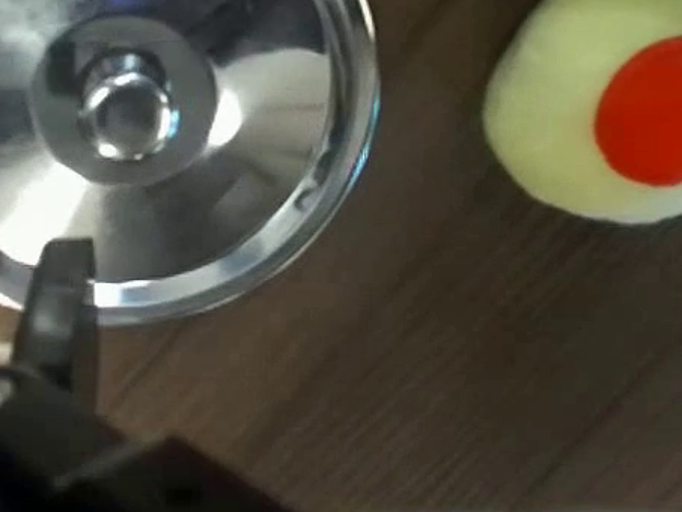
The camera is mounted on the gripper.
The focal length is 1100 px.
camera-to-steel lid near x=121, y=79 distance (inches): 8.3
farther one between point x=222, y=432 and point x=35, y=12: point x=222, y=432
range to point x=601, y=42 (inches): 7.9
